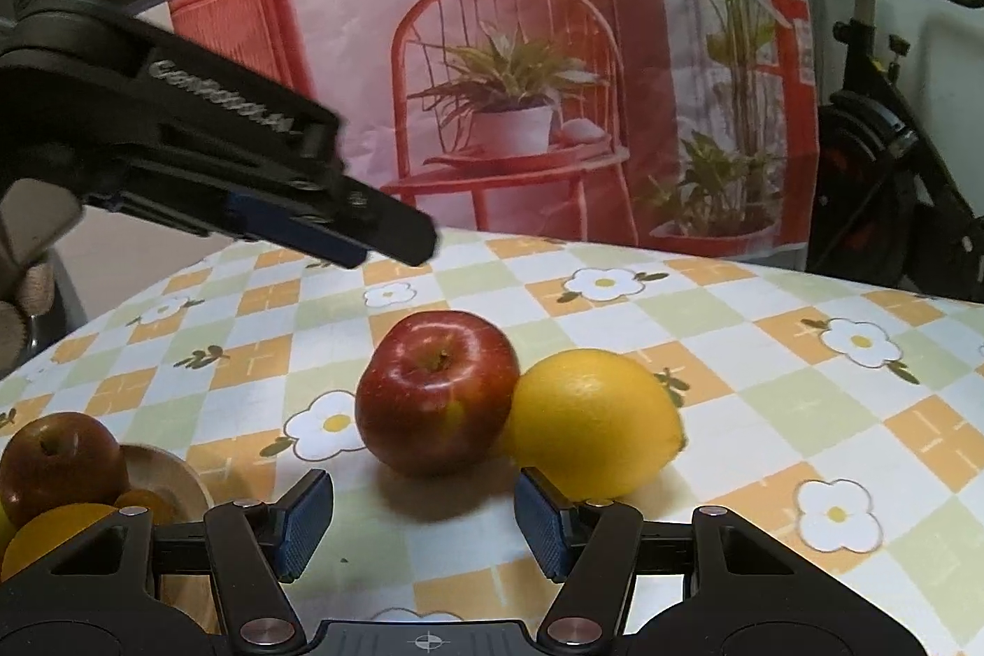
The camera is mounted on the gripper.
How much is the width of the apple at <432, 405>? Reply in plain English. The apple at <432, 405> has a width of 2 inches.
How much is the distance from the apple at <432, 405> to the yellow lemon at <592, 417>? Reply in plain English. The real-world distance between the apple at <432, 405> and the yellow lemon at <592, 417> is approximately 2 inches.
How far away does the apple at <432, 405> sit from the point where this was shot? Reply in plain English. Relative to the camera, the apple at <432, 405> sits at a depth of 7 inches.
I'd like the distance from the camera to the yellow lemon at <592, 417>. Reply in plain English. From the viewpoint of this photo, the yellow lemon at <592, 417> is 6 inches away.
